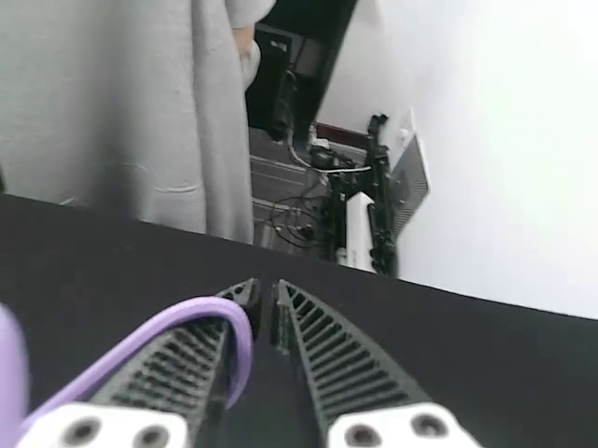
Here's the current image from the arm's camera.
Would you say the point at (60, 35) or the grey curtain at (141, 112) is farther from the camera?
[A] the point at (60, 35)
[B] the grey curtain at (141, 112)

[B]

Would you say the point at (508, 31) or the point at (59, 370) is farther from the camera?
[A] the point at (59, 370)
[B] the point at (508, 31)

[B]

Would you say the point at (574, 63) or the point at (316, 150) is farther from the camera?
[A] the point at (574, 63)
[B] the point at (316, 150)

[B]

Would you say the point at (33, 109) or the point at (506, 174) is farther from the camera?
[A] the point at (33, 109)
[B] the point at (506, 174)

[B]

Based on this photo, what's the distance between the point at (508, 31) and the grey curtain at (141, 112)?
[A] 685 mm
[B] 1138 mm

[A]

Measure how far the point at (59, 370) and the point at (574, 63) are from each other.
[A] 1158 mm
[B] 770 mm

[B]

